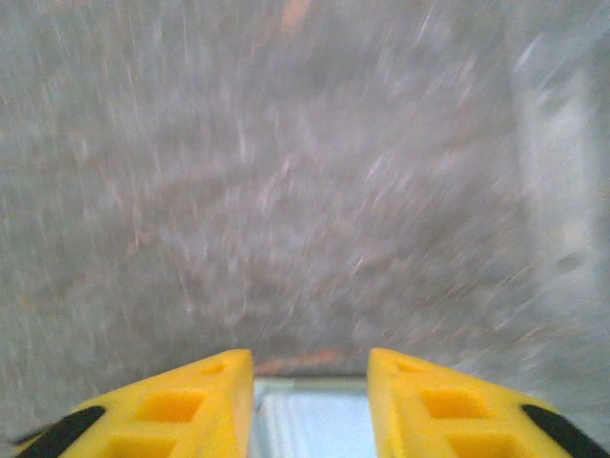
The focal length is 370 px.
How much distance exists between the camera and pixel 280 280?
19.0cm

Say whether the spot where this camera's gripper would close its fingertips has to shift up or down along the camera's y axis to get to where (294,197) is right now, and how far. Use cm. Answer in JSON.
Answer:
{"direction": "up", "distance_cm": 4.9}

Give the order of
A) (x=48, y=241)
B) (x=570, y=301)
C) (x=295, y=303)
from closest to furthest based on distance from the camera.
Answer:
(x=570, y=301)
(x=295, y=303)
(x=48, y=241)

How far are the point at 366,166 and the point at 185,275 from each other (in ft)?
0.39

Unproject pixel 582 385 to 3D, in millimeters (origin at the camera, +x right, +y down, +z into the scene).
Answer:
(108, 63, 146)

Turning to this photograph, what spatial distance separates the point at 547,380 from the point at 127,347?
0.747 feet

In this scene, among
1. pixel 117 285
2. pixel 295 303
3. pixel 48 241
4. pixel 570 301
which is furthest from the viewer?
pixel 48 241

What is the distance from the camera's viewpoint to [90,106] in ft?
0.75

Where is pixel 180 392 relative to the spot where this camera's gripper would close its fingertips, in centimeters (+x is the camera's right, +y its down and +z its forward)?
(-2.5, -0.3, -2.2)

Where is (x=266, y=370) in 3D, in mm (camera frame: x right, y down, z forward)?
(-23, 77, 198)

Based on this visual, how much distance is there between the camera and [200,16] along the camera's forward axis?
0.20 metres

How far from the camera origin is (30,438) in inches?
10.89

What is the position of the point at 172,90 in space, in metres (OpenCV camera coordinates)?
(-0.076, -0.075, 0.206)

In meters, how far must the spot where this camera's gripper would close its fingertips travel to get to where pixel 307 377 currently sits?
0.10

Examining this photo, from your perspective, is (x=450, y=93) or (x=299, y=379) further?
(x=299, y=379)

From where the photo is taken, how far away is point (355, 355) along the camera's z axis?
0.18m

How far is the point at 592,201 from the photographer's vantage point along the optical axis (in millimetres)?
140

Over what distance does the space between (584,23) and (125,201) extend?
0.782ft

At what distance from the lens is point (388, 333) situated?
172mm

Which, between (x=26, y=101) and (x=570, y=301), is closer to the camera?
(x=570, y=301)

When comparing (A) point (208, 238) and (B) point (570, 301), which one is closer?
(B) point (570, 301)

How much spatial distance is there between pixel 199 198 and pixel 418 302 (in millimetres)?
126

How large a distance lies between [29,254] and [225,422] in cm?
26.6

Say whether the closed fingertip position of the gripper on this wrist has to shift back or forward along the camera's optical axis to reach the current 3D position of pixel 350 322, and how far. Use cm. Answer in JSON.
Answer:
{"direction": "forward", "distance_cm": 8.5}

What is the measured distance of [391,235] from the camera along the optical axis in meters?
0.17

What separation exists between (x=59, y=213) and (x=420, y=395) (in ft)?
0.86

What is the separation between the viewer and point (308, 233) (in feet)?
0.60
